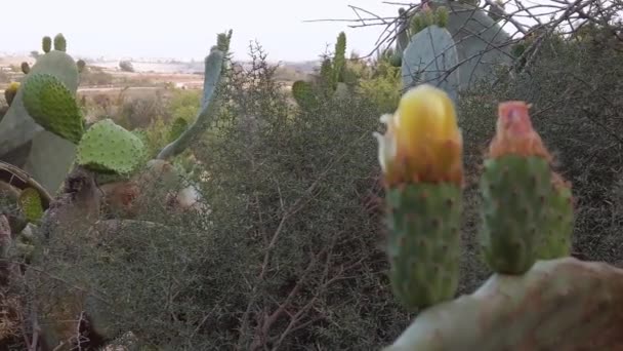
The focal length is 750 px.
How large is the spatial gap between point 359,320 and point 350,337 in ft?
0.30

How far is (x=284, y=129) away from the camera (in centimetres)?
353

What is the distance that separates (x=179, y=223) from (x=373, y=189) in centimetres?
88

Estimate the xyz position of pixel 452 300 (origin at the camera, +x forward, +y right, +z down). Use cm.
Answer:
(121, 23, 20)

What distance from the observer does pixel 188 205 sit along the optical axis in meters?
3.67

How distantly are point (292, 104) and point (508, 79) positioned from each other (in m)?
1.18

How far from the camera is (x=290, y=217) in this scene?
3.16m

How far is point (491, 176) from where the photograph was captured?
1.32 meters

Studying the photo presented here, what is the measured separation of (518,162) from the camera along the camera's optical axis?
130 centimetres

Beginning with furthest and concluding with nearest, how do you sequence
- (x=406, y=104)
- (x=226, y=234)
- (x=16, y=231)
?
(x=16, y=231) > (x=226, y=234) > (x=406, y=104)

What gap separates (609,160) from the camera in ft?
10.9

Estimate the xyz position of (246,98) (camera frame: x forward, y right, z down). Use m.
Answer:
(3.53, -0.31, -0.37)

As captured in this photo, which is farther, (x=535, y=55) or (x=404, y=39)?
(x=404, y=39)

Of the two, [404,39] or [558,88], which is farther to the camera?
[404,39]

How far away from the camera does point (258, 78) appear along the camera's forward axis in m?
3.63

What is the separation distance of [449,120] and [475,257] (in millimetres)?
1338

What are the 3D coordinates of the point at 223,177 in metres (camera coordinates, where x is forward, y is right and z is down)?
(3.44, -0.40, 0.01)

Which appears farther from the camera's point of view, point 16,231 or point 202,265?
point 16,231

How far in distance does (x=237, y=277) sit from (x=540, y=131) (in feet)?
4.98

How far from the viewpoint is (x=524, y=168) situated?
1295mm

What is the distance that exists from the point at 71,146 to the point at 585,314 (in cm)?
567

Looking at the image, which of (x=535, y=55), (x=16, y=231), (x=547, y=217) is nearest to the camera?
(x=547, y=217)

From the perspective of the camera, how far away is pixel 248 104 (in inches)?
138
